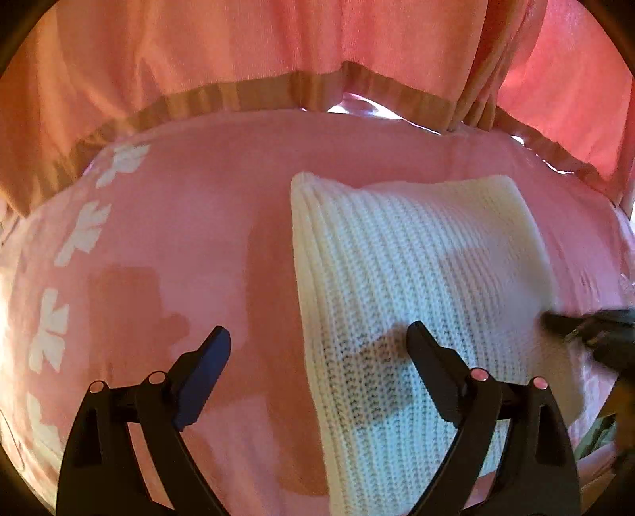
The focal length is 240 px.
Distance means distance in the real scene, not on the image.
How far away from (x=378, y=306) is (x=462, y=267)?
6.4 cm

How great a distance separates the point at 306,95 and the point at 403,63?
0.176 meters

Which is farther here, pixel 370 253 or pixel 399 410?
pixel 370 253

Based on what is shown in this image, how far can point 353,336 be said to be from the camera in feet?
0.389

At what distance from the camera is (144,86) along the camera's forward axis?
245 mm

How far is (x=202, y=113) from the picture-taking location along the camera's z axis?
1.096ft

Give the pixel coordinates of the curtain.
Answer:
[237,52]

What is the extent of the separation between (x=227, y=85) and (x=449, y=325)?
0.426 meters

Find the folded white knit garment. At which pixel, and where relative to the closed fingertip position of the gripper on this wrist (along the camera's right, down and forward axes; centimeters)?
(417, 278), offset (5.8, -2.4, 0.1)

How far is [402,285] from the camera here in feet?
0.425

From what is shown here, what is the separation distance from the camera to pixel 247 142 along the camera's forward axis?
0.292 metres

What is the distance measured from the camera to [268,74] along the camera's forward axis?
11.92 inches

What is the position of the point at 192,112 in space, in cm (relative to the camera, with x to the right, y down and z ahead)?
(-21.2, -25.2, 32.6)

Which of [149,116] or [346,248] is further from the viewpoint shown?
[149,116]

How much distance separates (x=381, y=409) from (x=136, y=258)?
23.3cm

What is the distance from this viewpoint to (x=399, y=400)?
0.102 meters

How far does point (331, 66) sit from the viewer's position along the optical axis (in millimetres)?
303

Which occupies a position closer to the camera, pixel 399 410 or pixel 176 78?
pixel 399 410

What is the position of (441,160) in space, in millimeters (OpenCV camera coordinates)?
(169, -132, 279)
